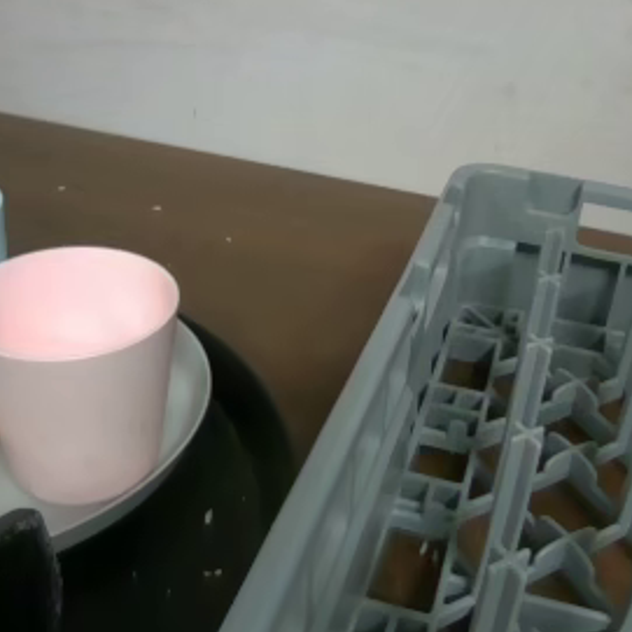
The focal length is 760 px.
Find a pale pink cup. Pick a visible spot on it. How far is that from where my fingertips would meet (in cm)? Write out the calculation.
Where the fingertips would meet: pixel (411, 553), depth: about 9.5 cm
Pale pink cup: pixel (64, 316), depth: about 31.4 cm
Forward = object depth - fingertip depth = 31.4 - 9.5 = 21.9 cm
Right of the fingertips: about -14.5 cm
Down from the fingertips: about -1.8 cm
Distance = sqrt(forward^2 + right^2 + down^2) = sqrt(21.9^2 + (-14.5)^2 + (-1.8)^2) = 26.3 cm
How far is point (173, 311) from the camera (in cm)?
28.1
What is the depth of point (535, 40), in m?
0.565
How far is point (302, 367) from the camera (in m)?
0.417
